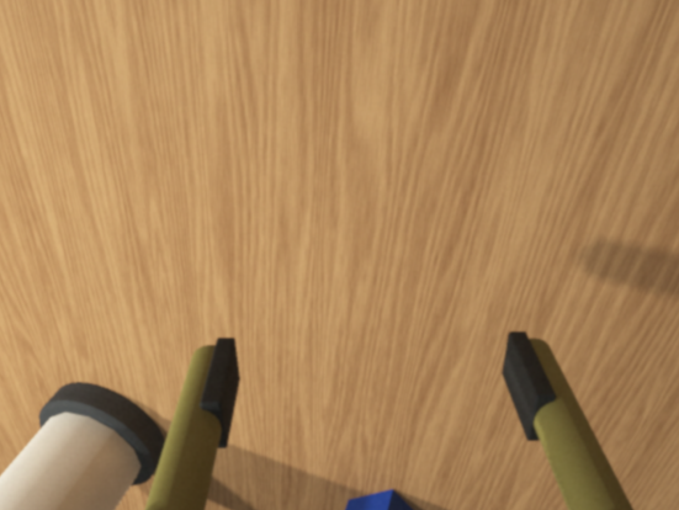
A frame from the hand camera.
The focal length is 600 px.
Prompt: Which of the spot at pixel [47, 318] or the spot at pixel [545, 303] is the shorter distance from the camera? Tell me briefly.
Response: Looks like the spot at pixel [545, 303].

Prompt: Which of the spot at pixel [285, 75] or the spot at pixel [371, 391] is the shorter distance from the camera? Tell me briefly.
Response: Looks like the spot at pixel [285, 75].

Prompt: Which of the spot at pixel [47, 136] or the spot at pixel [455, 176] is the shorter distance from the camera? Tell me briefly.
Response: Looks like the spot at pixel [455, 176].

Prompt: Say the depth of the spot at pixel [340, 139]. Answer in a sentence.
Response: The spot at pixel [340, 139] sits about 9.9 inches away.

Prompt: Give an estimate of the distance between the spot at pixel [47, 136] and the spot at pixel [47, 318]. Tell me briefly.
Response: Close to 5.4 inches.

Prompt: Let me check the distance from the spot at pixel [455, 176] to the spot at pixel [545, 303]. Answer in a sentence.
Response: They're about 2.9 inches apart.

